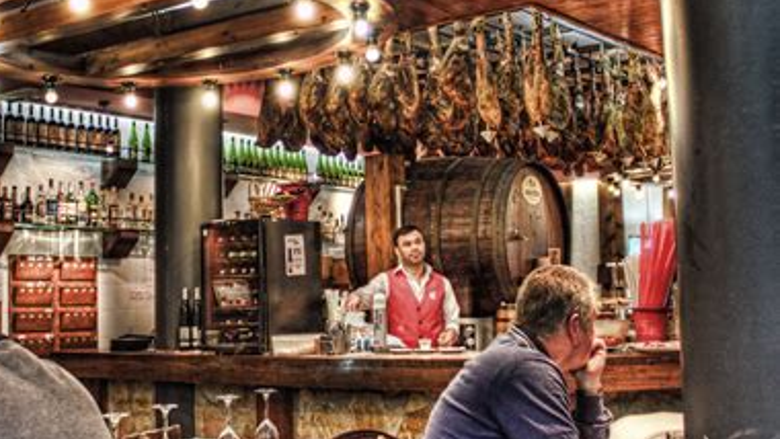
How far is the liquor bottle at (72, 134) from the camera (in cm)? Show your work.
Edge pixels: (72, 114), (72, 149)
True size ≈ 30.9 cm
Size in the image = 149 - 114 = 35 px
Focal length ≈ 1110 px
Distance = focal length × true size / size in the image = 1110 × 30.9 / 35 = 980.0 cm
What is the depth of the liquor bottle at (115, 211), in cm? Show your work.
Edge pixels: (114, 188), (114, 228)
True size ≈ 36.5 cm
Size in the image = 228 - 188 = 40 px
Distance = focal length × true size / size in the image = 1110 × 36.5 / 40 = 1012.9 cm
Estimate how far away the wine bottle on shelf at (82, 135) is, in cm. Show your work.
Edge pixels: (81, 120), (82, 150)
True size ≈ 26.3 cm
Size in the image = √((82 - 81)² + (150 - 120)²) = 30 px
Distance = focal length × true size / size in the image = 1110 × 26.3 / 30 = 973.1 cm
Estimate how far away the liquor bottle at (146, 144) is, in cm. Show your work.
Edge pixels: (147, 123), (147, 161)
True size ≈ 37.4 cm
Size in the image = 161 - 123 = 38 px
Distance = focal length × true size / size in the image = 1110 × 37.4 / 38 = 1092.5 cm
